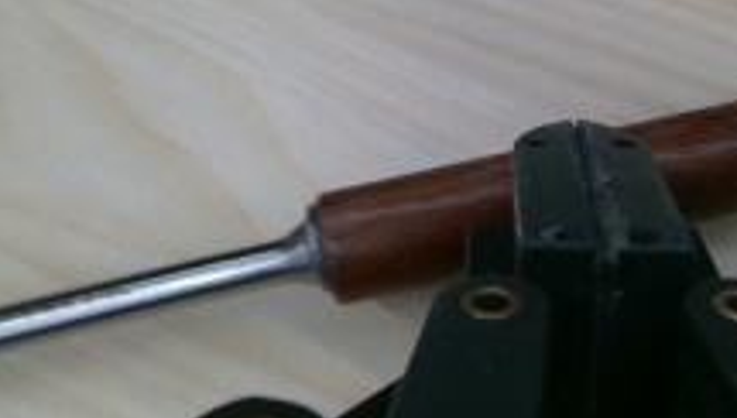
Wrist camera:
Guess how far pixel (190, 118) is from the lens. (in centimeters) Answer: 15.0
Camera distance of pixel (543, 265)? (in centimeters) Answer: 7.4
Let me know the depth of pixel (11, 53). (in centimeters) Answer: 16.4
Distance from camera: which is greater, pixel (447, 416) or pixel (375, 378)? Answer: pixel (375, 378)
